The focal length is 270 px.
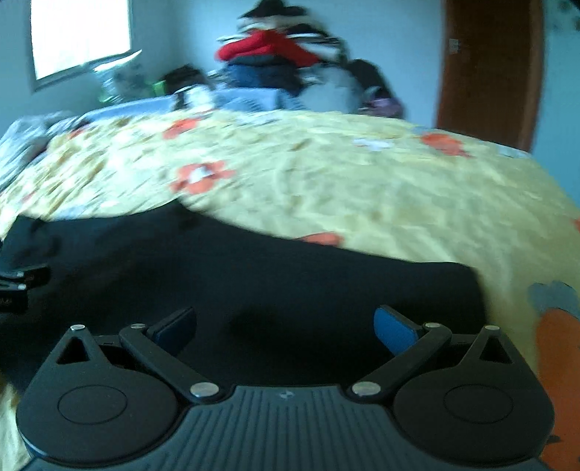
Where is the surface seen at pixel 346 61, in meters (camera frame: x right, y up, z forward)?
(0.449, 1.386, 1.846)

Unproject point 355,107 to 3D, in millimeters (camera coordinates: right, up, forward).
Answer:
(457, 897, 1752)

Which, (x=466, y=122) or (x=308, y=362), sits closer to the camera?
(x=308, y=362)

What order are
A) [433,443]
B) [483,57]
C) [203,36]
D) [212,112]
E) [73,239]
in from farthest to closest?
[203,36], [483,57], [212,112], [73,239], [433,443]

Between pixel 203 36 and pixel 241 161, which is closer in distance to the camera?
pixel 241 161

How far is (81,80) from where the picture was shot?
1492 mm

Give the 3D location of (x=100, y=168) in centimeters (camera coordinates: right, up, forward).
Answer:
(-36.5, 13.4, 43.1)

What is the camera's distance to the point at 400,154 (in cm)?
38.7

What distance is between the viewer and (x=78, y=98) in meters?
1.52

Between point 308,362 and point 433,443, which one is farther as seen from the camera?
point 308,362

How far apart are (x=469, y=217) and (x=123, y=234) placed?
34.9cm

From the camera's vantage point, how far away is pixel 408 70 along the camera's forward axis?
5.911 feet

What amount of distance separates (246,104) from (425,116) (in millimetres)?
1763

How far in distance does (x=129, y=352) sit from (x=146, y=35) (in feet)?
10.15

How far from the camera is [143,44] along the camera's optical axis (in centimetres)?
194.8

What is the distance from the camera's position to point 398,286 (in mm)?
168

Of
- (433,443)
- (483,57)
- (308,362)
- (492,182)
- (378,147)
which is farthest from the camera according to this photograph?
(483,57)

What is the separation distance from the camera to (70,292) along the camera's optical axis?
0.16 meters

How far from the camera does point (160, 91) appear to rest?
1.90 metres

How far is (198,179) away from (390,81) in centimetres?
219.3

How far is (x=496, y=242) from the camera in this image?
220 mm

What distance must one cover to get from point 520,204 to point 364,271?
277mm

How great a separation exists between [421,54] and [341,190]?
220.6cm
